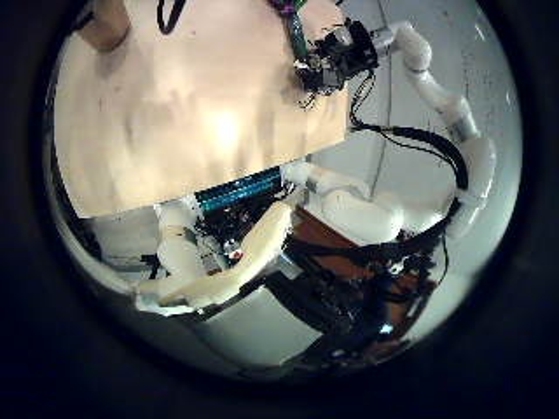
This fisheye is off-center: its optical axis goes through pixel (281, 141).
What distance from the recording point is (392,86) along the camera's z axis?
74.6 cm

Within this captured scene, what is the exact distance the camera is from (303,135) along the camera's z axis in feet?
1.64

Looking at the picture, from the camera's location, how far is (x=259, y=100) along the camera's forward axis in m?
0.36

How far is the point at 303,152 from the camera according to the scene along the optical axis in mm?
521

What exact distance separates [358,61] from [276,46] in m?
0.24

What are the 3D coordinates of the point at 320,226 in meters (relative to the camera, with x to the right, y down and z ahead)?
(0.467, 1.009, 1.376)

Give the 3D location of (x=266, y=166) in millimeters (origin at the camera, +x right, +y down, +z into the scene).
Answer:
(-49, 81, 423)

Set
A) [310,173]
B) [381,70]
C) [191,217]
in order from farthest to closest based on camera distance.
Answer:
[381,70] > [310,173] > [191,217]

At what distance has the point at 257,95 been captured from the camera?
1.155 ft

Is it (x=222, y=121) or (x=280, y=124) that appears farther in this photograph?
(x=280, y=124)

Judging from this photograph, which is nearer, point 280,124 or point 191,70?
point 191,70

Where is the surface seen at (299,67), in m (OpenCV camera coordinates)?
(0.051, -0.208, 0.338)

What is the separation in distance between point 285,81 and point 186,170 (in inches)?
14.94

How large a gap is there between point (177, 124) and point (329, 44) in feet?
1.35

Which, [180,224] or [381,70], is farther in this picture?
[381,70]

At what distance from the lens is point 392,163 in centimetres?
86.6

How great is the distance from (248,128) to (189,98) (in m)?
0.17

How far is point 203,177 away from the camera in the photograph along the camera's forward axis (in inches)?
12.04

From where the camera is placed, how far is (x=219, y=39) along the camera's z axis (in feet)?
0.82

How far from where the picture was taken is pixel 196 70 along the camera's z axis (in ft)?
0.80

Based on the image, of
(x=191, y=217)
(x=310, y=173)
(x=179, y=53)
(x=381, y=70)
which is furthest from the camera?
(x=381, y=70)

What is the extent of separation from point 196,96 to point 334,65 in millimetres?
361

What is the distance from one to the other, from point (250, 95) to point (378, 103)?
102.0cm
